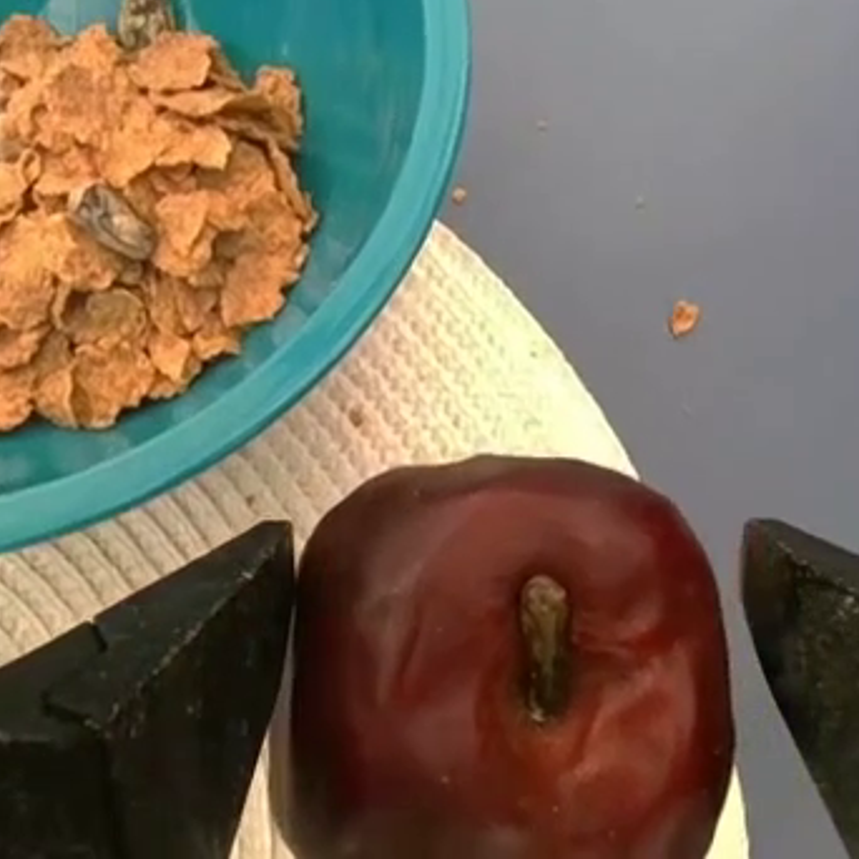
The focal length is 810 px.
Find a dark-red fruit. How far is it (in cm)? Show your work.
Pixel: (506, 671)
Edges: (295, 658), (727, 658)
Apparent size = 727 - 295 = 432 px
Actual size ~ 5.2 cm
Depth = focal length * actual size / apparent size = 810 * 5.2 / 432 = 9.8 cm
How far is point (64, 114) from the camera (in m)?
0.140
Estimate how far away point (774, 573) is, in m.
0.095
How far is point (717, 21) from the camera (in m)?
0.208
